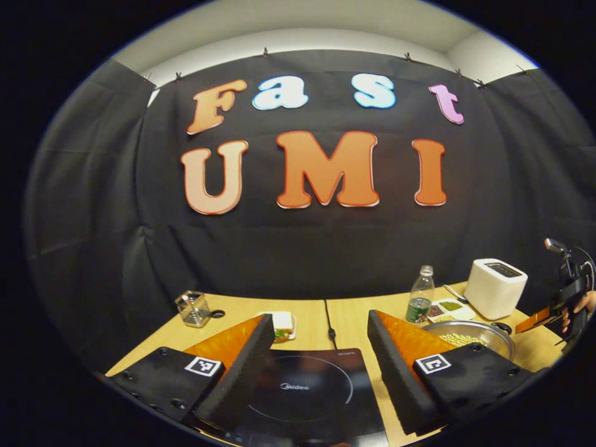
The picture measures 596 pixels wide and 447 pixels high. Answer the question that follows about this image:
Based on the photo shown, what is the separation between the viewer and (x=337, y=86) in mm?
600

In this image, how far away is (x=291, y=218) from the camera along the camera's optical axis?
26.78 inches

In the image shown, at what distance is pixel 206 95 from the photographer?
696 millimetres

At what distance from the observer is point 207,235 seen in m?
0.742

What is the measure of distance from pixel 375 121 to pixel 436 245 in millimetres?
579

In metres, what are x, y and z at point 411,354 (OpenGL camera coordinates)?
(0.056, -0.077, -0.067)

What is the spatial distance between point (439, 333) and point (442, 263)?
0.422 meters

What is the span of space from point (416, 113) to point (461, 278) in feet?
2.690

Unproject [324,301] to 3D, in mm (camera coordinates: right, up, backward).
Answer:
(90, -318, -652)

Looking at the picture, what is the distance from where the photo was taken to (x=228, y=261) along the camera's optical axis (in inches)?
29.53

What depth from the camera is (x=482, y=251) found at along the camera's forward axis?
1.928 feet

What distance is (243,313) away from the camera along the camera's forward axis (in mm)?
562

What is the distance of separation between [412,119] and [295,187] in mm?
540

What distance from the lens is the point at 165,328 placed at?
0.399 m

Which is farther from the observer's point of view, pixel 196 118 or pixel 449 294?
pixel 196 118

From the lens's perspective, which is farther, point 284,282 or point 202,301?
point 284,282

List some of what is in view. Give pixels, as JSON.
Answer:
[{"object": "induction cooktop", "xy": [315, 397]}]

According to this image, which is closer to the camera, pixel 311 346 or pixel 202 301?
pixel 311 346
